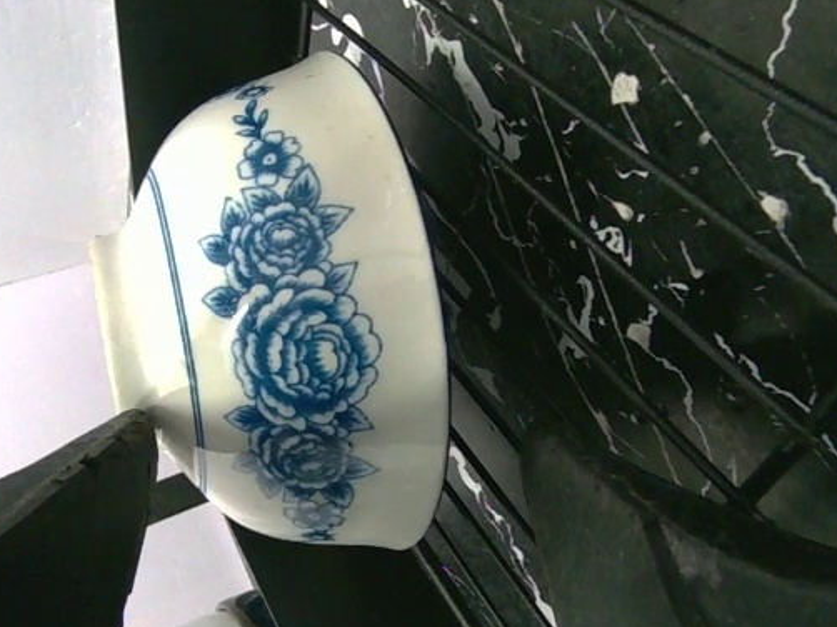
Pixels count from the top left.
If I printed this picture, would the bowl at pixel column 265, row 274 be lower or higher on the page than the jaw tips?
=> Higher.
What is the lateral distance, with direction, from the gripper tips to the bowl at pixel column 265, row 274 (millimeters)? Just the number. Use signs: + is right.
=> -12
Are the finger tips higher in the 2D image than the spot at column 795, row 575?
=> Yes.
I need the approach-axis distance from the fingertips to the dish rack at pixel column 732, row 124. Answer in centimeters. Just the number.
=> 2.1
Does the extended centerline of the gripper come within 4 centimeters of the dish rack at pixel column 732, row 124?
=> No.
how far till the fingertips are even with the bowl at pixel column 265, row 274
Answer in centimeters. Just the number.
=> 0.6
